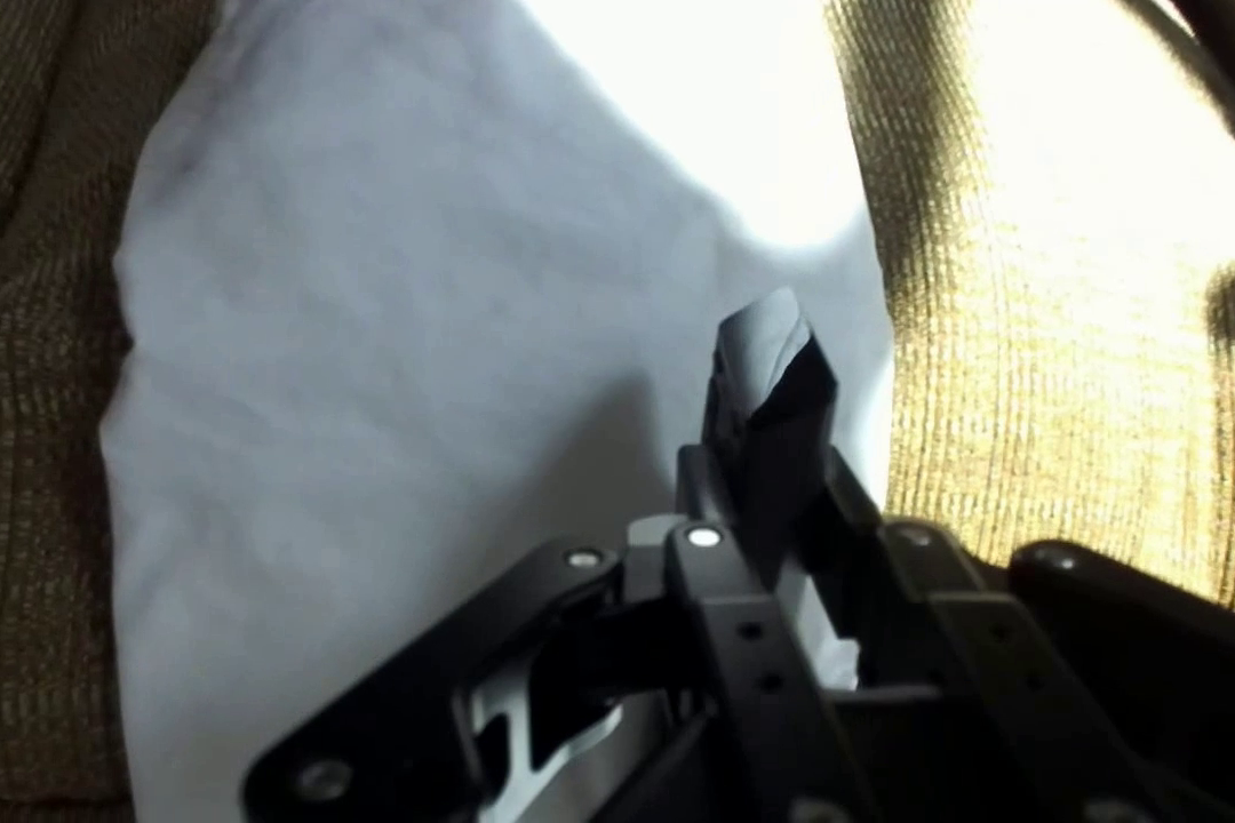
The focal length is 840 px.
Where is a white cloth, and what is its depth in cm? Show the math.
Position in the image: (476, 192)
Endpoints: (106, 420), (890, 363)
Apparent size = sqrt((890 - 106)^2 + (420 - 363)^2) = 786 px
Physical size: about 18.7 cm
Depth = focal length * physical size / apparent size = 840 * 18.7 / 786 = 20.0 cm
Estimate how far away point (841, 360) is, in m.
0.22
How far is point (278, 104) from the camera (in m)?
0.20
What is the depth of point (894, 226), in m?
0.24
